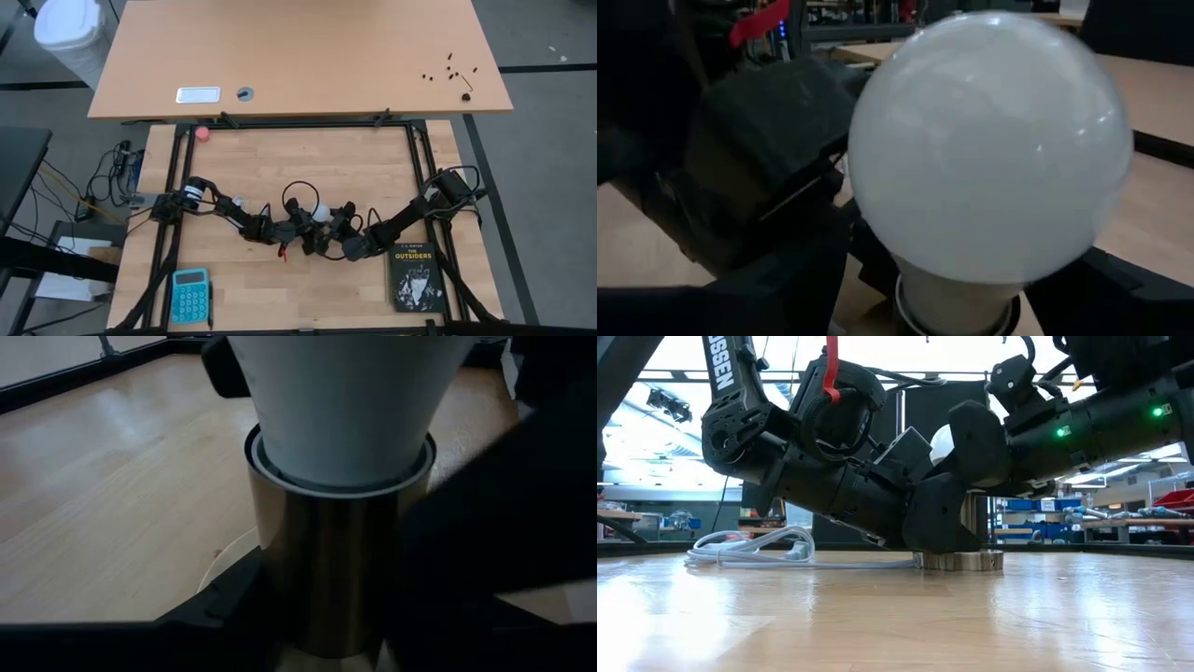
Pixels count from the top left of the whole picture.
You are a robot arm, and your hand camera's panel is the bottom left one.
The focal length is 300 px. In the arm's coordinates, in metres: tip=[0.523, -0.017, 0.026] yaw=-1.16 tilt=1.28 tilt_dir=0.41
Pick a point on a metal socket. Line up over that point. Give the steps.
Metal socket: at (326, 580)
Going straight down, the gripper lands at: (326, 607)
Offset right in the image ≈ -0.003 m
Offset up in the image ≈ -0.028 m, after correcting for the viewing angle (in raw pixels, the point is above the landing spot)
Image right, in the arm's axes = (cos(yaw), sin(yaw)) = (cos(-1.16), sin(-1.16)) = (0.399, -0.917)
Image up, in the arm's axes = (-sin(yaw), cos(yaw)) = (0.917, 0.399)
Move = offset right × image right + offset up × image up = -0.003 × (0.399, -0.917) + (-0.028) × (0.917, 0.399) = (-0.027, -0.008) m
Goal = tip + move = (0.523, -0.017) + (-0.027, -0.008) = (0.496, -0.025) m
Distance to move = √((-0.027)² + (-0.008)²) = 0.028 m
Lined up before the move (within 0.02 m)? 0.028 ≥ 0.02, so no
